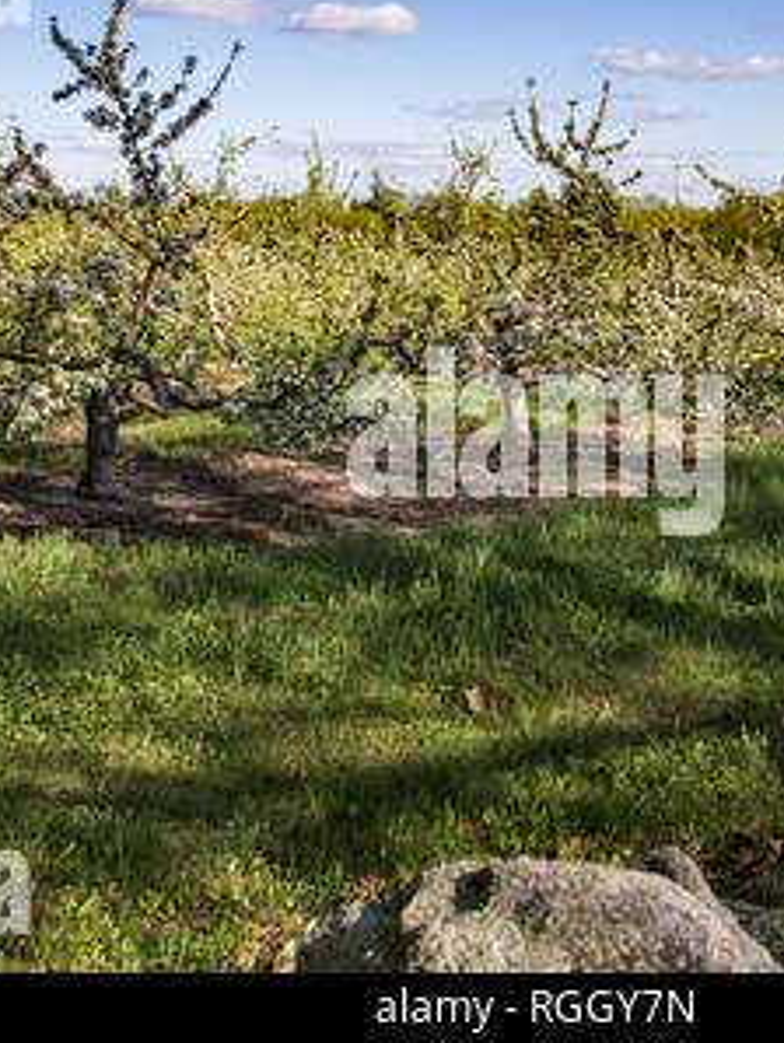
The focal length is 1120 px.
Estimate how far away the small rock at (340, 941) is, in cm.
341.2
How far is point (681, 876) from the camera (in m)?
3.869
